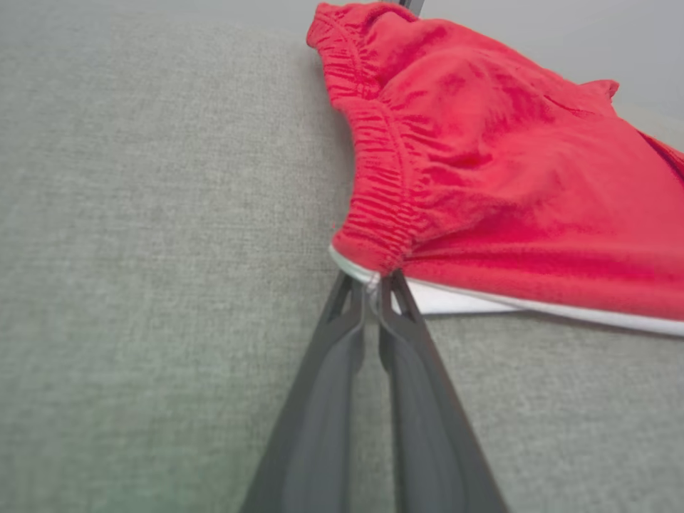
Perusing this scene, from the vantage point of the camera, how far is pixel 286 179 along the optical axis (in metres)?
0.14

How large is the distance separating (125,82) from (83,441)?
0.15 metres

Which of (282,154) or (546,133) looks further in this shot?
(546,133)

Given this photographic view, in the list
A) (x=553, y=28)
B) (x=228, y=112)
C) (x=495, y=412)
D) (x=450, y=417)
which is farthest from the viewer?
(x=553, y=28)

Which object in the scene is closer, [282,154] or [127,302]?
[127,302]

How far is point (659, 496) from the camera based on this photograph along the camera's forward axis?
9.4cm

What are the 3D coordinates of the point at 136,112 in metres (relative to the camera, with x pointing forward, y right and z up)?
(0.149, -0.084, 0.059)

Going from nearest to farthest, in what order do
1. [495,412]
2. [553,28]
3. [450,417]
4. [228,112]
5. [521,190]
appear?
[450,417]
[495,412]
[521,190]
[228,112]
[553,28]

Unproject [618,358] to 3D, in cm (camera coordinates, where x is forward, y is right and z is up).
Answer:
(11.7, 10.1, -3.8)

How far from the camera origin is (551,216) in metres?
0.14

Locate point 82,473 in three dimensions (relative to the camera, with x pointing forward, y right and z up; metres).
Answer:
(0.080, -0.057, -0.047)

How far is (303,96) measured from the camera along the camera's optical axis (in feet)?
0.59

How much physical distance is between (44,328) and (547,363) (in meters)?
0.15

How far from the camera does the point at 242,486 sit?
0.273 ft

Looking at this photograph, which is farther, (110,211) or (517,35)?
(517,35)

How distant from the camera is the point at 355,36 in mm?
178

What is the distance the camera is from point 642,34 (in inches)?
18.83

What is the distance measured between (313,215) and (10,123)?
0.385ft

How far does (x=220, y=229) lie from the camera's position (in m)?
0.12

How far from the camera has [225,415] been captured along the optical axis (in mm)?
91

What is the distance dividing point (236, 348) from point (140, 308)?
0.095 feet

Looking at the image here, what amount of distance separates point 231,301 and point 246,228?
2.7cm

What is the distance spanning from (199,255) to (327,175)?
59mm
